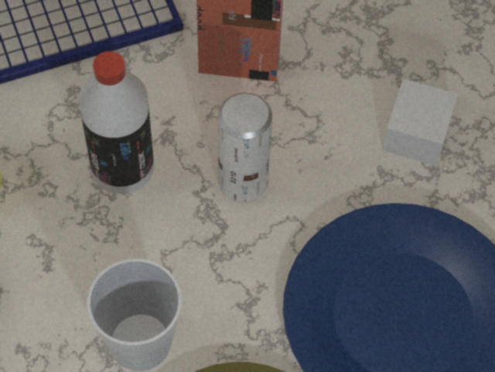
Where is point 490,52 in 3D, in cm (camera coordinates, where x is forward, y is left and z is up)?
(143.7, -27.5, 15.1)

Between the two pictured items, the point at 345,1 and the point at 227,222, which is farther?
the point at 345,1

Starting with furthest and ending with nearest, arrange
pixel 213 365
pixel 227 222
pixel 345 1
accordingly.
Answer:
1. pixel 345 1
2. pixel 227 222
3. pixel 213 365

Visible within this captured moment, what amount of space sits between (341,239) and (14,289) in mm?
336

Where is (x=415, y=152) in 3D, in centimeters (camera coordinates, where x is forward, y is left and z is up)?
(135.3, -17.9, 3.6)

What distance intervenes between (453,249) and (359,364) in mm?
160

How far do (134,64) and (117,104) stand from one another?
0.706ft

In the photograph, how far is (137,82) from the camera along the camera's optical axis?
1233 mm

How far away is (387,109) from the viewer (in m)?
1.397

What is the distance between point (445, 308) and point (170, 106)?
37.2 centimetres

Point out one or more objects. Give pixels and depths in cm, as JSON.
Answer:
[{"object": "bottle", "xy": [117, 125], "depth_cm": 122.5}, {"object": "can", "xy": [244, 146], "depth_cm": 123.5}]

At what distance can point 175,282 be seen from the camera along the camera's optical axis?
1182 mm

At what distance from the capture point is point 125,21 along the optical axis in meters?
1.429

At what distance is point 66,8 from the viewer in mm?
1436

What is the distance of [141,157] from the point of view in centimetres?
129.4

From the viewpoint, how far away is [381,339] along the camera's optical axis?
1.258 meters

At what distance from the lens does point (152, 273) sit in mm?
1203

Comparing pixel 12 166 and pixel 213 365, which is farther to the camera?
pixel 12 166
